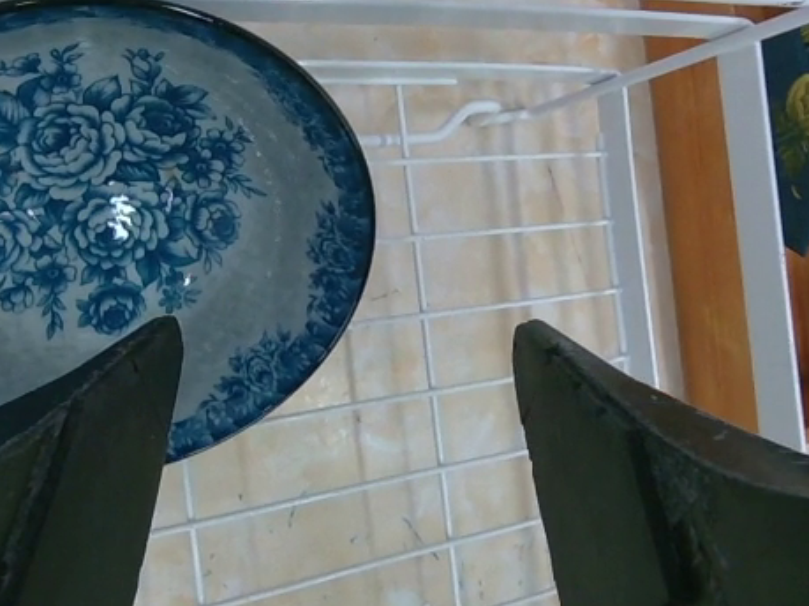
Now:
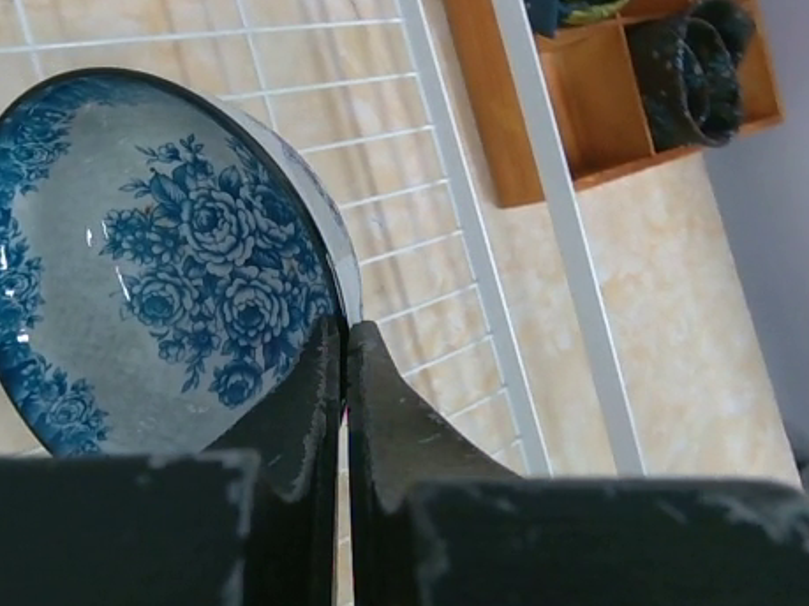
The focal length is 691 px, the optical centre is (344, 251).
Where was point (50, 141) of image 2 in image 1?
hidden
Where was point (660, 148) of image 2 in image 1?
out of view
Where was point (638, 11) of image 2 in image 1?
out of view
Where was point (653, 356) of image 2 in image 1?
out of view
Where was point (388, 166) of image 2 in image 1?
hidden
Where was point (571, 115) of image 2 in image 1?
[803, 314]
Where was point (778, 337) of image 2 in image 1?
out of view
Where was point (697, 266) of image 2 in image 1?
out of view
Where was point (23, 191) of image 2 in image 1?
hidden
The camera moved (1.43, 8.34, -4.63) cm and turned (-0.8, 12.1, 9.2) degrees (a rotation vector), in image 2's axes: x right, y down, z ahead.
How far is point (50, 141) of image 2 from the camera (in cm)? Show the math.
In image 1: hidden, so can't triangulate
Depth by eye ≈ 17.8 cm
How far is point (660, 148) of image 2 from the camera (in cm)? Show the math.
In image 1: out of view, so can't triangulate
Depth by eye ≈ 42.4 cm
